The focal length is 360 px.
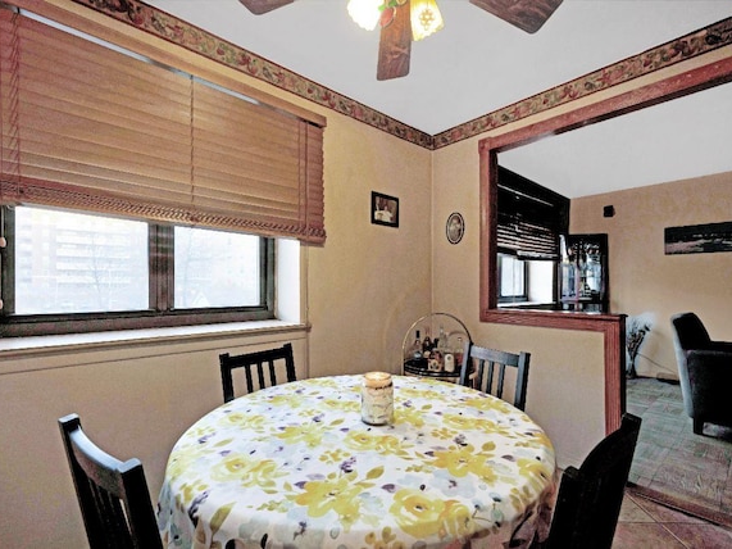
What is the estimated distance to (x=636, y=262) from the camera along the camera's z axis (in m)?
4.80

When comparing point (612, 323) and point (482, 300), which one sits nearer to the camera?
point (612, 323)

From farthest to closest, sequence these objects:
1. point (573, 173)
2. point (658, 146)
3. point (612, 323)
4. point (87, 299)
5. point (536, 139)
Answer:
point (573, 173)
point (658, 146)
point (536, 139)
point (612, 323)
point (87, 299)

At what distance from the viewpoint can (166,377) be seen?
1.77 m

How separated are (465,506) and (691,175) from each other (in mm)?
5442

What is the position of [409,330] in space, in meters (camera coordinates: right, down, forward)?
(0.34, 0.44, 2.83)

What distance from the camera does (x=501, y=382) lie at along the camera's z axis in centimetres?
165

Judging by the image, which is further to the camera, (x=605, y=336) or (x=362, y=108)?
(x=362, y=108)

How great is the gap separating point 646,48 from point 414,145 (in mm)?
1575

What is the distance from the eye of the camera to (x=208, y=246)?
2.16 meters

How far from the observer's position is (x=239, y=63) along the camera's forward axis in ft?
6.68

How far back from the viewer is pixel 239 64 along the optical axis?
204cm

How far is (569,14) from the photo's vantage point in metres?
1.72

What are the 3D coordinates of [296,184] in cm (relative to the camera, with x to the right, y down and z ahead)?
(-43, -56, 226)

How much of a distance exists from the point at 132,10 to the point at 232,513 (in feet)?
6.92

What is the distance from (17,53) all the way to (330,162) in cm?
151

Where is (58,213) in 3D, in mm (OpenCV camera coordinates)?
(-1414, -280, 1702)

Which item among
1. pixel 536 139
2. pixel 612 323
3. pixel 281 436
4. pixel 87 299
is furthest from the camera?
pixel 536 139

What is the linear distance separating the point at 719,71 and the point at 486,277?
168cm

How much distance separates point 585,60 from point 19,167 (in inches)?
112

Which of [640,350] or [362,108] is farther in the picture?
[640,350]

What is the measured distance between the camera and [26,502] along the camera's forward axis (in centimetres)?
145

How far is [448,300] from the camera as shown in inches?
120
